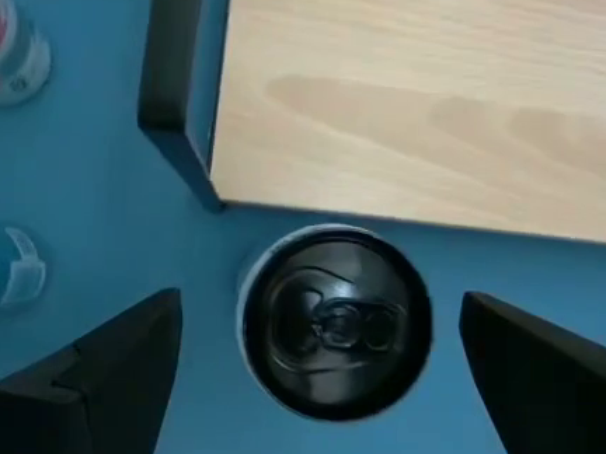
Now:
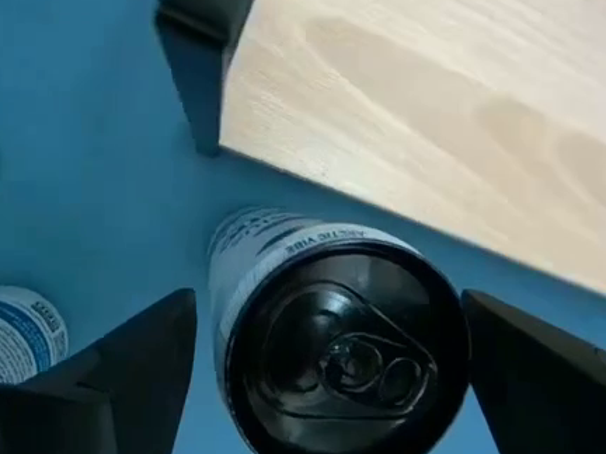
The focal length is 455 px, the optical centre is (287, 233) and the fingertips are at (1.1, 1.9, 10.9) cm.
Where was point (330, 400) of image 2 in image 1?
[329, 355]
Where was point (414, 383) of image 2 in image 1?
[390, 329]
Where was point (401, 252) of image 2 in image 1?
[358, 234]
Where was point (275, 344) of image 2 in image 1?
[278, 321]
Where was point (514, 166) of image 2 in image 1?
[476, 151]
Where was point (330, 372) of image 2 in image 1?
[324, 333]
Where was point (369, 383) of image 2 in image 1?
[356, 336]
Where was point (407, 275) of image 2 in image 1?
[368, 251]
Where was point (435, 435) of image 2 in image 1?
[417, 367]
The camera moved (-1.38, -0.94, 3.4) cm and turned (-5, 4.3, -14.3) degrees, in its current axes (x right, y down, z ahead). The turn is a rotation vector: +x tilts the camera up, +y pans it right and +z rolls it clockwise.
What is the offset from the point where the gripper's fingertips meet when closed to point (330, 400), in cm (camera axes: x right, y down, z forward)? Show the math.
In image 1: (329, 355)
Lens distortion: small
Corrected for the turn = (329, 355) rotated by (5, -4.3, 14.3) degrees = (269, 316)
Shift in y = 316 - 400 = -84 px
Pixels from centre = 316 - 233 = 83 px
Depth = (focal length * move down - pixels from centre * move ahead) / shift = (455 * (-0.94) - 83 * 3.4) / (-84) = (-427.7 - 282.2) / (-84) = -709.9 / (-84) = 8.5 cm
Right of the camera = (x - centre x) * depth / focal length = (330 - 287) * 8.5 / 455 = 0.8 cm
Down from the camera = (y - centre y) * depth / focal length = (400 - 233) * 8.5 / 455 = 3.1 cm
From the fingertips = (right, down, depth) - fingertips = (0.8, 3.1, 8.5) - (1.1, 1.9, 10.9) = (-0.3, 1.2, -2.4) cm
Between the fingers? maybe
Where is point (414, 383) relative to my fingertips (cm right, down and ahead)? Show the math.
In image 1: (390, 329)
Lens distortion: small
Corrected for the turn = (390, 329) rotated by (5, -4.3, 14.3) degrees = (332, 305)
Shift in x = 332 - 414 = -82 px
Pixels from centre = 332 - 287 = 45 px
Depth = (focal length * move right - pixels from centre * move ahead) / shift = (455 * (-1.38) - 45 * 3.4) / (-82) = (-627.9 - 153) / (-82) = -780.9 / (-82) = 9.5 cm
Right of the camera = (x - centre x) * depth / focal length = (414 - 287) * 9.5 / 455 = 2.7 cm
Down from the camera = (y - centre y) * depth / focal length = (383 - 233) * 9.5 / 455 = 3.1 cm
From the fingertips = (right, down, depth) - fingertips = (2.7, 3.1, 9.5) - (1.1, 1.9, 10.9) = (1.6, 1.2, -1.4) cm
Between the fingers? yes
